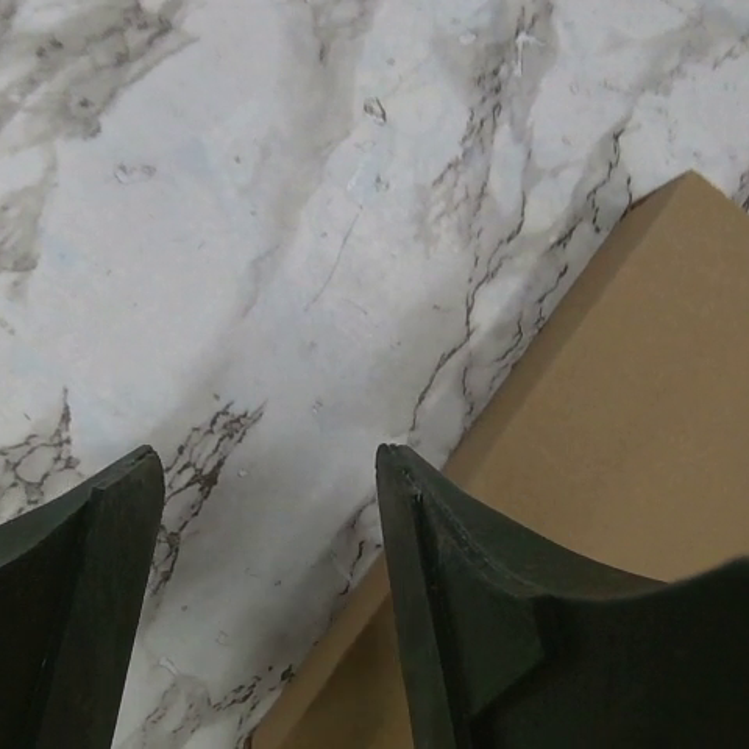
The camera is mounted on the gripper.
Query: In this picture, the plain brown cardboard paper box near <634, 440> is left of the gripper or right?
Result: Right
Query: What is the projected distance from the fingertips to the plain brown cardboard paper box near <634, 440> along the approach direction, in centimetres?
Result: 0.7 cm
